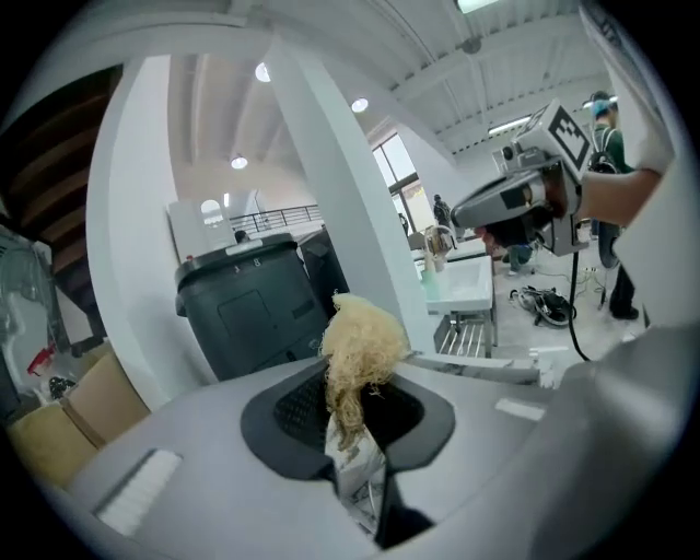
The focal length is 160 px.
**At what distance from the camera does the dark bin near (245,306) appear?**
0.52 m

**Order the surface at (349,189) and the surface at (398,141) by distance to the camera: which is closest?**
The surface at (349,189)

**Find the difference in distance from the camera, the surface at (282,167) versus the surface at (488,318).**
4.51 m

**How do the surface at (270,148) and the surface at (436,268) compare, which is closer to the camera?**
The surface at (436,268)

**distance camera the surface at (209,243)**
1.21 m

